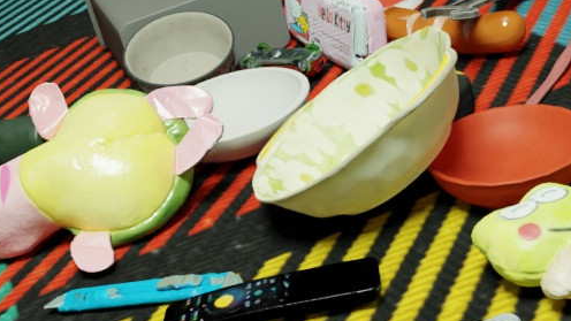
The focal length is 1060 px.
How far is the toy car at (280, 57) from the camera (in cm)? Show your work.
Edges: (244, 56), (324, 64)
Actual size across the line of sight ~ 8.3 cm
Size in the image = sqrt((324 - 244)**2 + (64 - 56)**2) = 80 px
Distance = focal length * actual size / size in the image = 1060 * 8.3 / 80 = 110.0 cm
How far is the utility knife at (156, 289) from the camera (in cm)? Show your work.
Edges: (44, 306), (242, 279)
Actual size across the line of sight ~ 14.5 cm
Size in the image = sqrt((242 - 44)**2 + (306 - 279)**2) = 200 px
Distance = focal length * actual size / size in the image = 1060 * 14.5 / 200 = 76.8 cm
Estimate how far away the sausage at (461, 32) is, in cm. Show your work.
Edges: (385, 29), (527, 32)
Actual size across the line of sight ~ 13.8 cm
Size in the image = sqrt((527 - 385)**2 + (32 - 29)**2) = 142 px
Distance = focal length * actual size / size in the image = 1060 * 13.8 / 142 = 103.0 cm
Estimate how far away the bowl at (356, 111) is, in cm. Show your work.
Edges: (255, 198), (450, 40)
Actual size across the line of sight ~ 18.9 cm
Size in the image = sqrt((450 - 255)**2 + (198 - 40)**2) = 251 px
Distance = focal length * actual size / size in the image = 1060 * 18.9 / 251 = 79.8 cm
